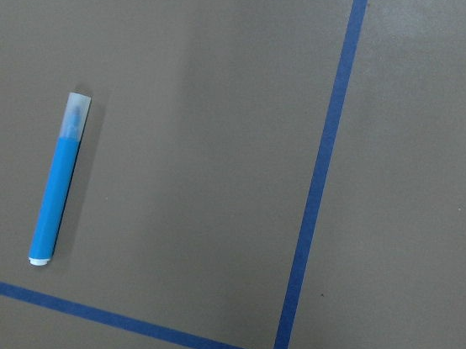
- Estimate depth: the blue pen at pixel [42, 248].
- It's 29.1 centimeters away.
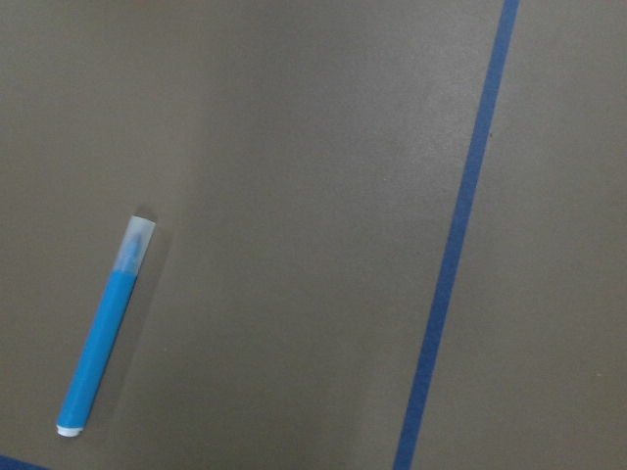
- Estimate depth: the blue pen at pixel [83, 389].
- It's 26.1 centimeters away.
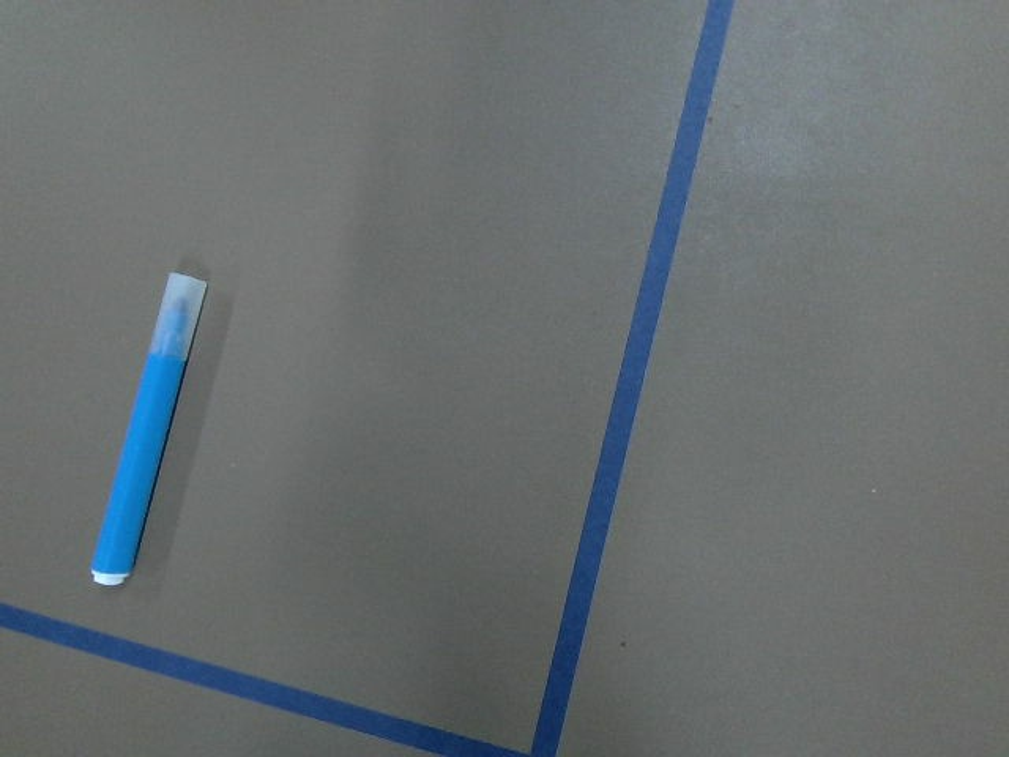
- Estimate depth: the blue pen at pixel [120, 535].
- It's 30.2 centimeters away.
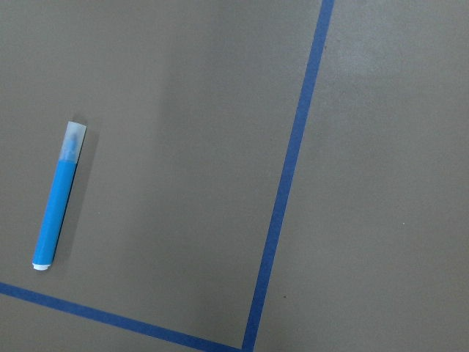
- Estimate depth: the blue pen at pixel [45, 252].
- It's 29.5 centimeters away.
